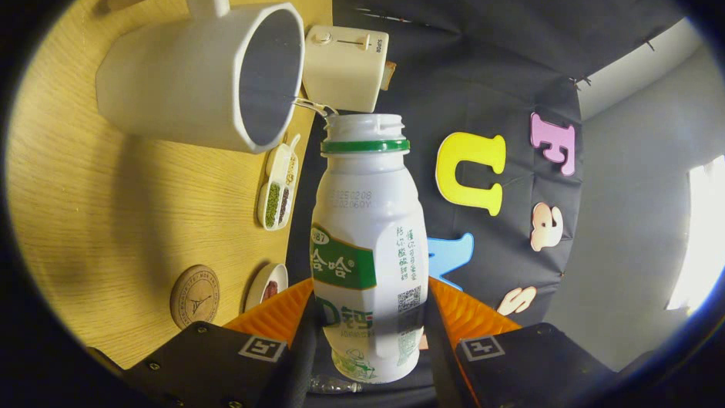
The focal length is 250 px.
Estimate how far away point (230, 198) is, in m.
0.300
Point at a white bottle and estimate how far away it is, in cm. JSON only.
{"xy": [367, 246], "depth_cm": 9.3}
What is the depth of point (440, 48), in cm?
92.8
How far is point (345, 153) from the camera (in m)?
0.097
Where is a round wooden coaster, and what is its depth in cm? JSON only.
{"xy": [196, 284], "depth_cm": 20.8}
